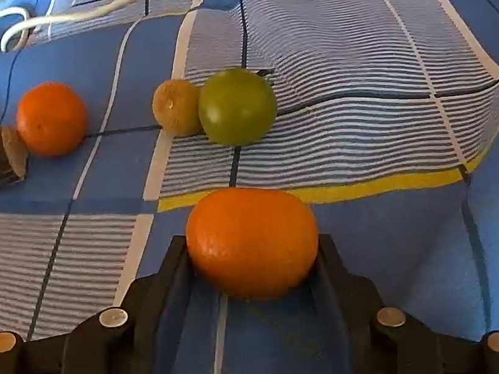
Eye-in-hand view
Operator: How far back from the lens is the yellowish fruit located at column 178, row 96? Use millimeters.
Robot: Roughly 168 mm.
Operator: Between the yellowish fruit located at column 178, row 96 and the green fruit located at column 235, row 107, what's the distance? Use millimeters.
Robot: Around 32 mm.
Operator: The green fruit located at column 235, row 107 — how wide is it in reality? Use millimeters.
Robot: Something like 32 mm.
